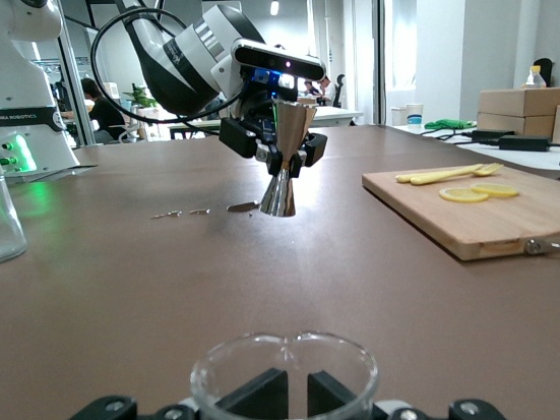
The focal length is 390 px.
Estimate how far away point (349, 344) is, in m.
0.14
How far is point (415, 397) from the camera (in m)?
0.20
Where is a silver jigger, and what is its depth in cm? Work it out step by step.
Location: (278, 196)
Edges: (277, 175), (277, 216)
Size in the image = 216 − 175 = 41 px
Real size ≈ 4.3 cm
Depth = focal length × real size ÷ size in the image = 390 × 4.3 ÷ 41 = 40.9 cm
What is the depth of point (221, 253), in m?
0.40
